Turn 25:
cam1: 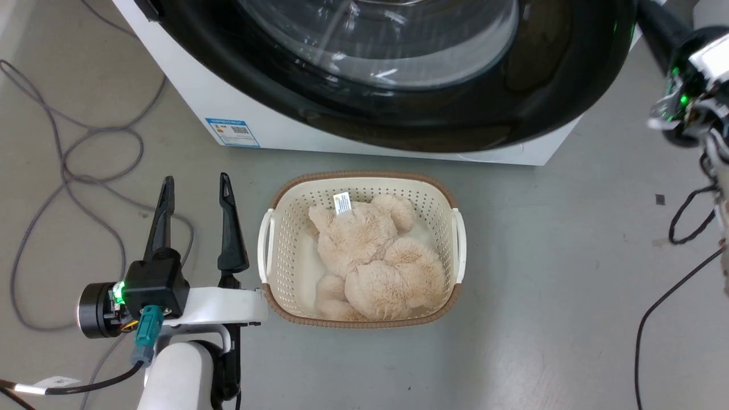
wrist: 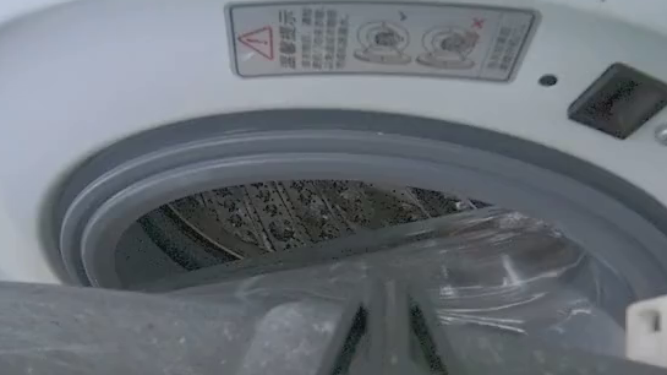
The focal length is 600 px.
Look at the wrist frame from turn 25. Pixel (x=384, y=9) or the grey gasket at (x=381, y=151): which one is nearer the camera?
Pixel (x=384, y=9).

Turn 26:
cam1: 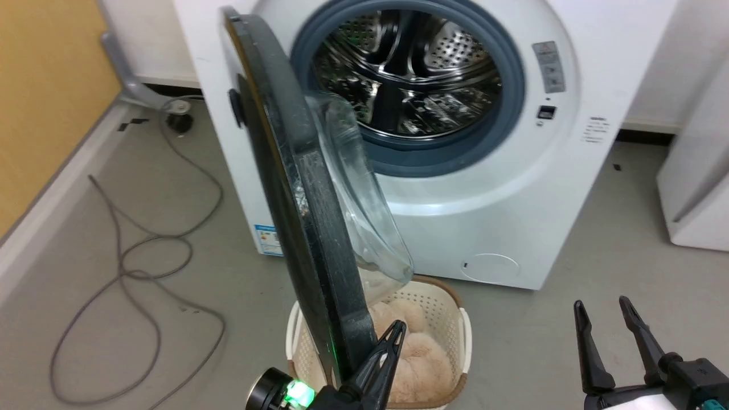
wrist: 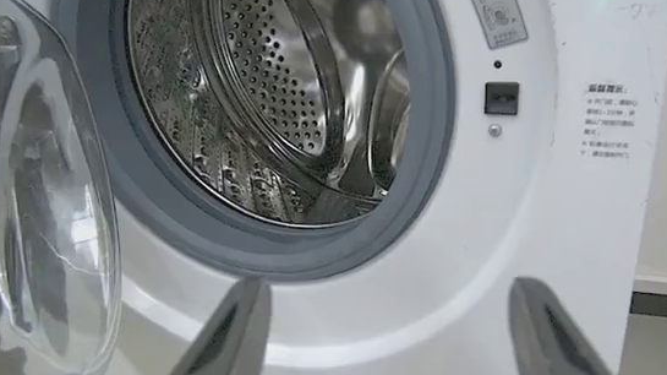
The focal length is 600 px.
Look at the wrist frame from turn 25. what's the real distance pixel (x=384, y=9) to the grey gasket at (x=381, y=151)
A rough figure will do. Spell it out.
Two inches.

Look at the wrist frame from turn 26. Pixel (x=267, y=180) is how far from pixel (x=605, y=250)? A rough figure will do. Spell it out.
Twenty-one inches.

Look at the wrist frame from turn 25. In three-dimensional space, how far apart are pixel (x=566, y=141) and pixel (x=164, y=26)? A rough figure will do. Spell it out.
Five inches.

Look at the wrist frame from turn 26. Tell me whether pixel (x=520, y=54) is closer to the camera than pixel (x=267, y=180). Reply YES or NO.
YES.

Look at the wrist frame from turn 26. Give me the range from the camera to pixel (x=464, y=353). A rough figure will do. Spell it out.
Nineteen inches.

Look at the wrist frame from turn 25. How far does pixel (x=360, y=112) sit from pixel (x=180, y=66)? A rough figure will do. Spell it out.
Two inches.

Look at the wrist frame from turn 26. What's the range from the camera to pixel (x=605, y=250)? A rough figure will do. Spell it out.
Sixteen inches.

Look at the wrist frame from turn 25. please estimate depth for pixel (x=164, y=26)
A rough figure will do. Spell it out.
Seven inches.

